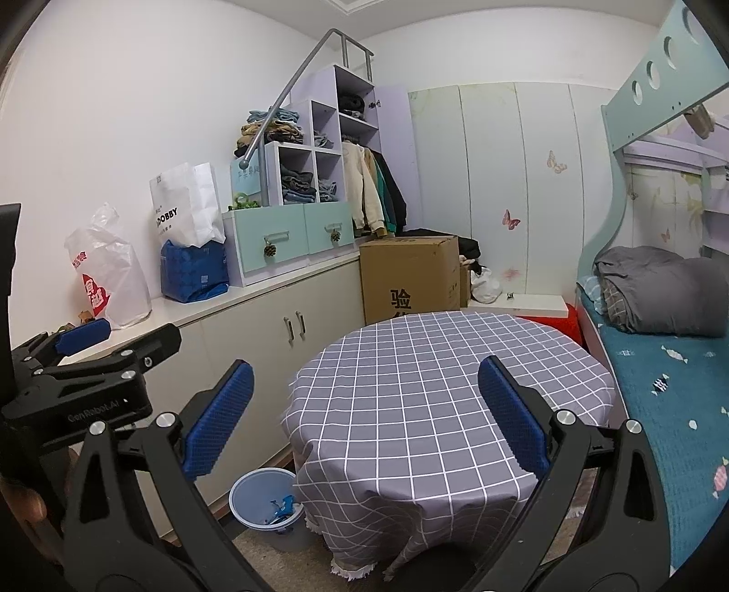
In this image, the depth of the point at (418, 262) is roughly 128 centimeters.
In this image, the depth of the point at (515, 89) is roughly 133 centimeters.
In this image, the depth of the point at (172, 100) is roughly 88 centimeters.
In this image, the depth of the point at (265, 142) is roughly 110 centimeters.
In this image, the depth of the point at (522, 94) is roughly 132 centimeters.
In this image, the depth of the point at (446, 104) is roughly 160 centimeters.
